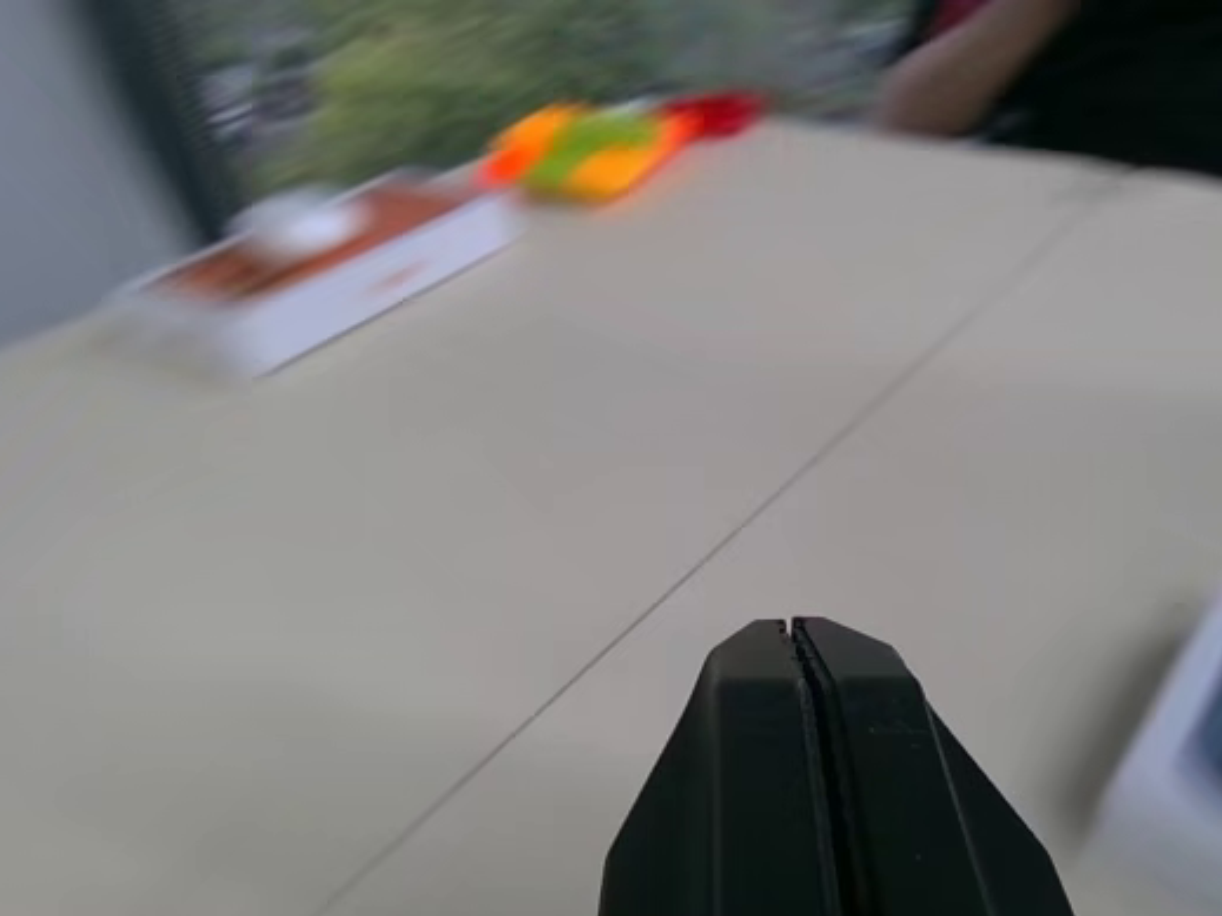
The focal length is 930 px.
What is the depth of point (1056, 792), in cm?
20.7
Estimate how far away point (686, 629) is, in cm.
25.8
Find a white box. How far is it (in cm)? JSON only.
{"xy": [224, 335], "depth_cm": 39.2}
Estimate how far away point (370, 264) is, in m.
0.411
